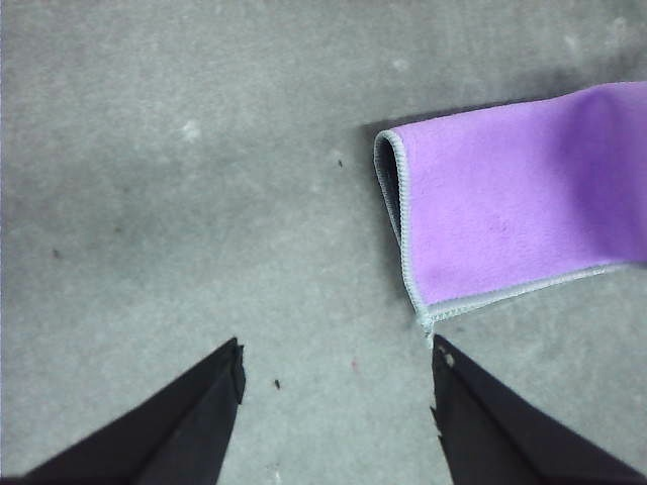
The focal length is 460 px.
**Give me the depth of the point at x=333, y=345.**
About 255 millimeters

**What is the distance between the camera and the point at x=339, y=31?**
About 264 millimeters

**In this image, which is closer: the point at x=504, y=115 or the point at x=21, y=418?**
The point at x=21, y=418

